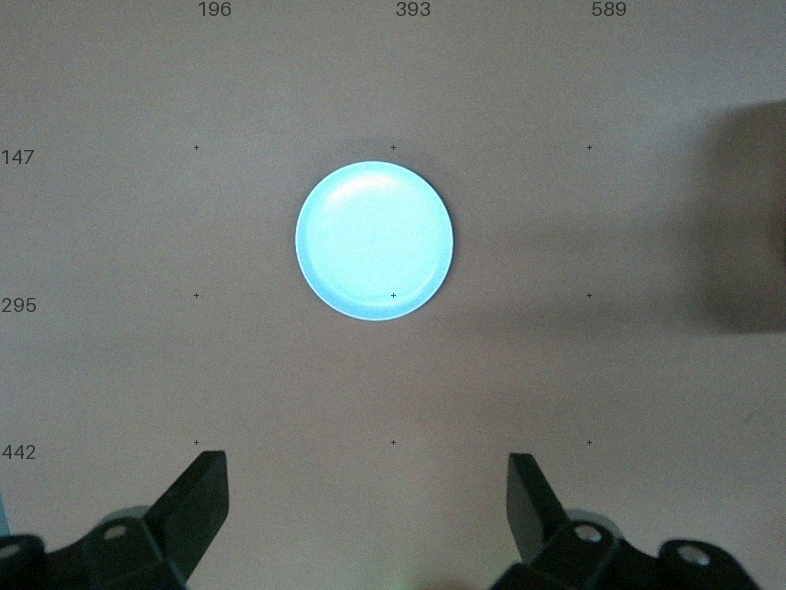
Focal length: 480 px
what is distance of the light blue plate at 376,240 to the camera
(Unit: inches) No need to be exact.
22
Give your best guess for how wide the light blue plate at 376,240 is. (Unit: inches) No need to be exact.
7
